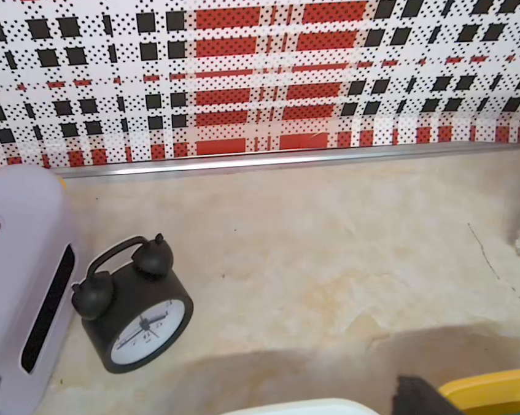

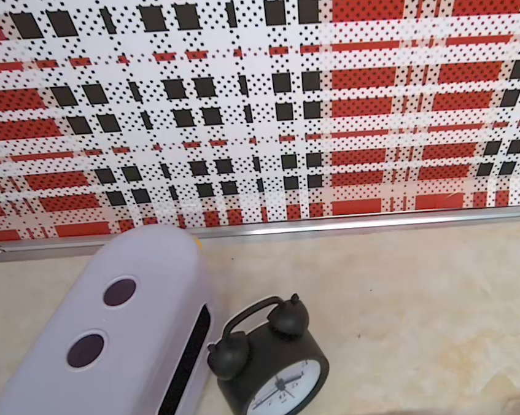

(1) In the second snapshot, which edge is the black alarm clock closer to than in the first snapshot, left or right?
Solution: Right.
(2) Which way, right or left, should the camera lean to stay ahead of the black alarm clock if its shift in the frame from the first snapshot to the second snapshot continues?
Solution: Right.
